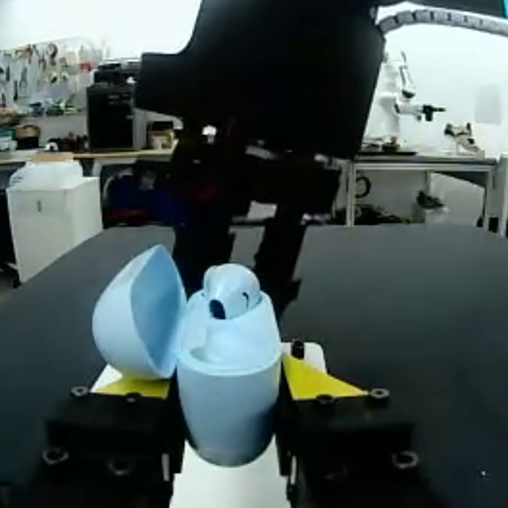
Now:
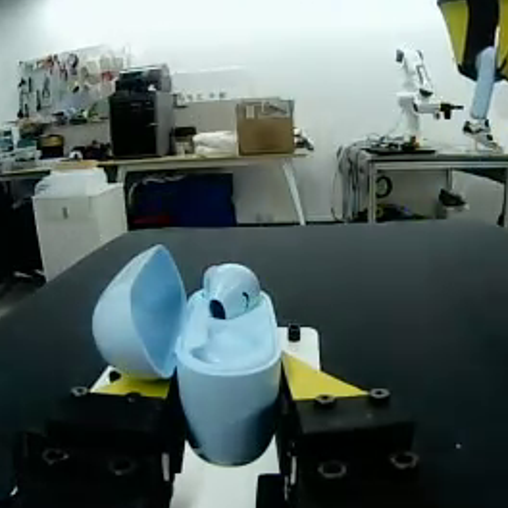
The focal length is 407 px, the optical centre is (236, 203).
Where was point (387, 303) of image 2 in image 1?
[390, 314]
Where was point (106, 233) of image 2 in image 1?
[81, 227]
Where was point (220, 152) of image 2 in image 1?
hidden
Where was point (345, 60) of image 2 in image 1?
hidden
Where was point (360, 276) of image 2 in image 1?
[358, 283]
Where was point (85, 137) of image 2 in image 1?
[62, 129]
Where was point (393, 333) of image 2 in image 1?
[401, 348]
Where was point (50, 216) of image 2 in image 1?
[25, 209]
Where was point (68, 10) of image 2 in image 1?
out of view
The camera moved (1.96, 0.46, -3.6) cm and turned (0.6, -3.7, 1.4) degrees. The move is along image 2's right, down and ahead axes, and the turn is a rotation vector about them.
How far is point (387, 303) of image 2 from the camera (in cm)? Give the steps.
Match in image 1: (390, 314)
Lens distortion: too large to triangulate
Depth ≈ 38.6 cm
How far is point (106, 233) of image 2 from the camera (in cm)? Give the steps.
Match in image 1: (81, 227)
Lens distortion: too large to triangulate
Depth ≈ 224.7 cm
